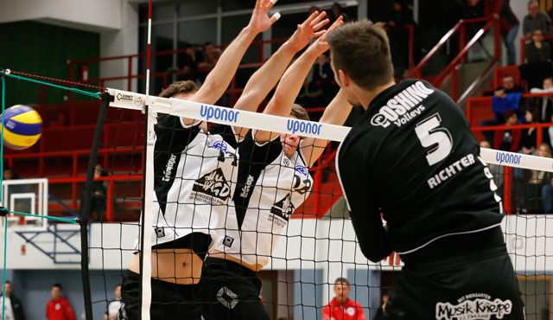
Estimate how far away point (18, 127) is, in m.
6.582
